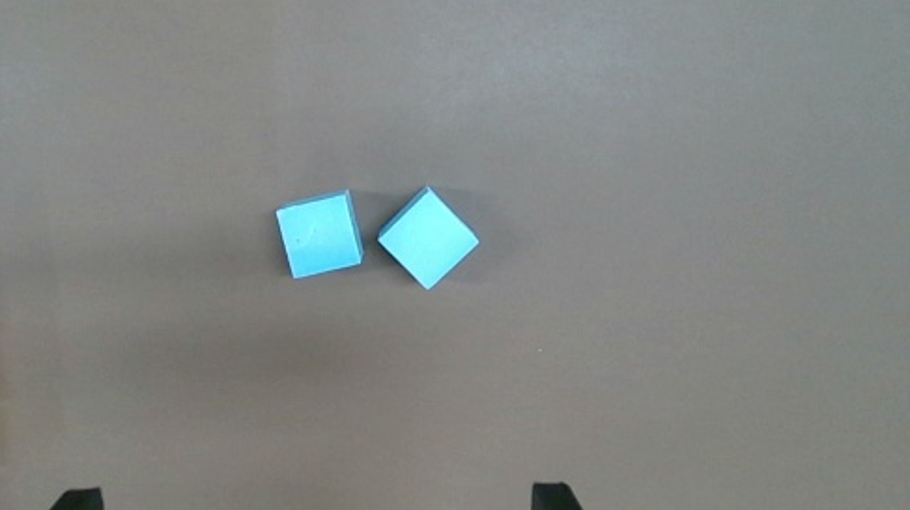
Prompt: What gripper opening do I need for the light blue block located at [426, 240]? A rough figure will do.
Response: approximately 6 centimeters

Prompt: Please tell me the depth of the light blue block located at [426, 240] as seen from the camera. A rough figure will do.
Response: approximately 61 centimeters

